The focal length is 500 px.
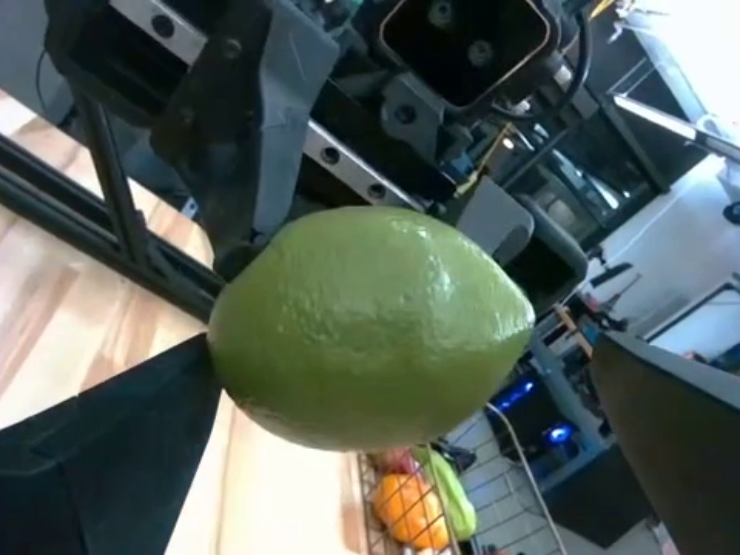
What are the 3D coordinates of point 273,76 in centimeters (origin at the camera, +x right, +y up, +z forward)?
(-2.4, 5.0, 12.5)

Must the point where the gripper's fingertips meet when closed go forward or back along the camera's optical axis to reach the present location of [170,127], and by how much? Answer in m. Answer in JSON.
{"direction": "forward", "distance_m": 0.036}

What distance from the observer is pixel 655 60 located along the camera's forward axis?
4.322 metres

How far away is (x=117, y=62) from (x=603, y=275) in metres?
4.874

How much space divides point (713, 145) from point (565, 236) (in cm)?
422.6

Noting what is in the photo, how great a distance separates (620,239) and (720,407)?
5341 mm

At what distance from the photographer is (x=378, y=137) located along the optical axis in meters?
0.172

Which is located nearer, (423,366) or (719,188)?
(423,366)

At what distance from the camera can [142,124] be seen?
152mm

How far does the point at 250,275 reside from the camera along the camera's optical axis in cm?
9.1

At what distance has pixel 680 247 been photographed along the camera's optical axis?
458.8 cm

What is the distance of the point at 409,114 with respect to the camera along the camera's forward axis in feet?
0.573

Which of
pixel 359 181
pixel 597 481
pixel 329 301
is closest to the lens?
pixel 329 301

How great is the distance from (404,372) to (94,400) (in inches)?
1.85

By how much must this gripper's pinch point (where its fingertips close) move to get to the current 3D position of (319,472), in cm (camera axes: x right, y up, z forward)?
(-6.5, -19.2, 43.3)

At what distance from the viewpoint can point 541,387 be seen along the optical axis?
3.314m

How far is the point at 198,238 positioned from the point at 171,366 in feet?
2.083

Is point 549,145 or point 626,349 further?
point 549,145

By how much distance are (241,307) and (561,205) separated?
541.9 centimetres

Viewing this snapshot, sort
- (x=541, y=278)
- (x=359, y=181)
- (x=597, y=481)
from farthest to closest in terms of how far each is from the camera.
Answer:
(x=597, y=481), (x=541, y=278), (x=359, y=181)

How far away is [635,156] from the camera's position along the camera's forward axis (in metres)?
4.745

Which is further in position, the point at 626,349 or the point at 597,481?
the point at 597,481

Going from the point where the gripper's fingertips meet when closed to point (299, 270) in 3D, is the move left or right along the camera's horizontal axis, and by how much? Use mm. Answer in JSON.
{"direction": "left", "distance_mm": 23}

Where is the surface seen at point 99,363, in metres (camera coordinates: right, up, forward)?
(-0.231, -0.073, 0.428)

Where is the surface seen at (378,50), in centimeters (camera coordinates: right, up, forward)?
(0.3, 8.0, 17.6)

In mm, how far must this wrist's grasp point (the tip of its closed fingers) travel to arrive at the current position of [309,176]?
94

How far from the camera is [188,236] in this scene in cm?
66.7
